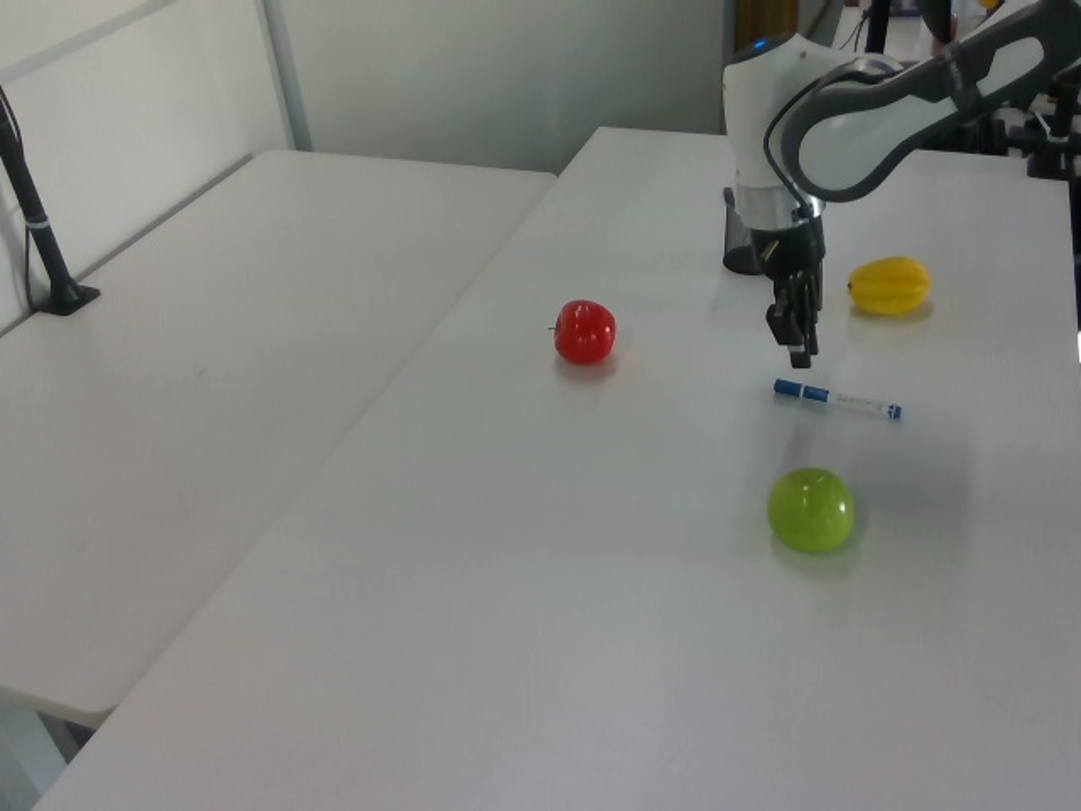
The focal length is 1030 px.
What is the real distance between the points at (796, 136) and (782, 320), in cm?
22.8
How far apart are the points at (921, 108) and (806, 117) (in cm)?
9.6
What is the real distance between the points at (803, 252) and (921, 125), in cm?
22.0
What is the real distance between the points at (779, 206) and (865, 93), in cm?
17.2
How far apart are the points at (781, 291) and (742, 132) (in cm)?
17.9
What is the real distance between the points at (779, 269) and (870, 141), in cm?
21.9
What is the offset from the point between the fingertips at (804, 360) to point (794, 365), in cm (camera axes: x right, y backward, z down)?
-1.7, 2.1, 0.7
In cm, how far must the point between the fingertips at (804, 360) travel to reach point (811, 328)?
3.8
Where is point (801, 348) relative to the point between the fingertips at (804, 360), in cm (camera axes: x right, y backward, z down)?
-1.3, 3.8, -1.1
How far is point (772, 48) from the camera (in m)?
0.97
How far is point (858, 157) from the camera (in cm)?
89.4
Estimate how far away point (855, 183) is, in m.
0.91
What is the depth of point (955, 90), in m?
0.85
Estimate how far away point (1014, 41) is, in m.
0.82
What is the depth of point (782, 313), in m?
1.08
